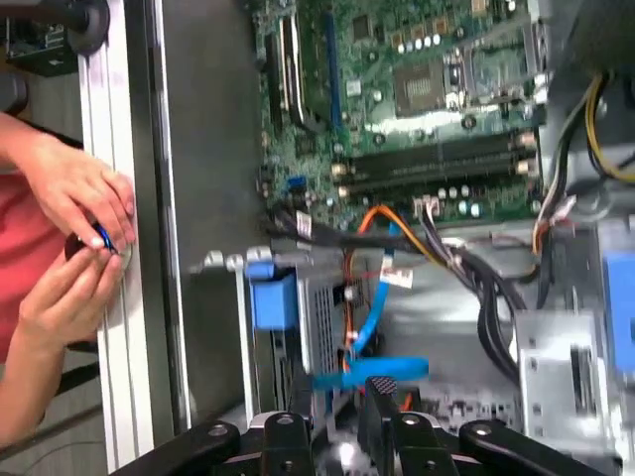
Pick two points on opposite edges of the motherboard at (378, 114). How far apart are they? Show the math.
True span ≈ 25.2 cm
Endpoints: (262, 114), (543, 114)
Apparent span = 543 - 262 = 281 px
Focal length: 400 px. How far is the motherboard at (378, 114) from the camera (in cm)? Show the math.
Distance from the camera = focal length * true span / apparent span = 400 * 25.2 / 281 = 35.9 cm
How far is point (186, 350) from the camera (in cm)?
25.2
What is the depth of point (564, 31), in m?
0.224
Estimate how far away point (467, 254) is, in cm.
27.6
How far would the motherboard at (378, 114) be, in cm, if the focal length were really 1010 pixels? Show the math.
Distance from the camera = focal length * true span / apparent span = 1010 * 25.2 / 281 = 90.6 cm
